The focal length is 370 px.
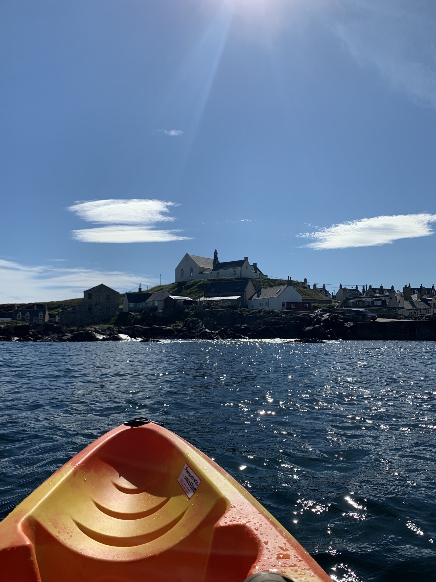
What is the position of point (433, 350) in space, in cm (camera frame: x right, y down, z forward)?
(2088, 577, 3619)

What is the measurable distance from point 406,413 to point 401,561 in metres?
7.66

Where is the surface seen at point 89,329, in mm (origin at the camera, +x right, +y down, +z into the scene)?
(-22074, 6688, 64000)

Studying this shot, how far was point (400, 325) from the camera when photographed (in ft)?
176

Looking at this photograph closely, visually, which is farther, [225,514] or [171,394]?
[171,394]

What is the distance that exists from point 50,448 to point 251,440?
4.41 m

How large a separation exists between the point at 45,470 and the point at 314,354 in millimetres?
29622

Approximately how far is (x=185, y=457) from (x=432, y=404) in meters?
10.5

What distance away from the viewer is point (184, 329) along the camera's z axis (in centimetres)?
6738

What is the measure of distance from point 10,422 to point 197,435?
17.7ft

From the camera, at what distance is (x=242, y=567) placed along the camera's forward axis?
3.07 meters

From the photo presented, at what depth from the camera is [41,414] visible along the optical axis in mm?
11102

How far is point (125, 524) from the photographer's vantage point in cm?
435

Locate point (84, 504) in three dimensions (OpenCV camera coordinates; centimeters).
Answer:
(-162, 258, 451)

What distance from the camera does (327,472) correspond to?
6680mm

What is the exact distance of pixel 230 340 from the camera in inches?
2197

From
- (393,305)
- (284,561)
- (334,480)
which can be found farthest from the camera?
(393,305)

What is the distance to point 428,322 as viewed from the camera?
51531 millimetres

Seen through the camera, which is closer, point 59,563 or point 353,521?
point 59,563

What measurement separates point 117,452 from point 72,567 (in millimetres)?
2150

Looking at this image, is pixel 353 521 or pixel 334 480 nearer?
pixel 353 521

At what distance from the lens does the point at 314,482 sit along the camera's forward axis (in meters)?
6.28

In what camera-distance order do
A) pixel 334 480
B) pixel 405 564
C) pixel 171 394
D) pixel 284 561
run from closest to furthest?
pixel 284 561
pixel 405 564
pixel 334 480
pixel 171 394
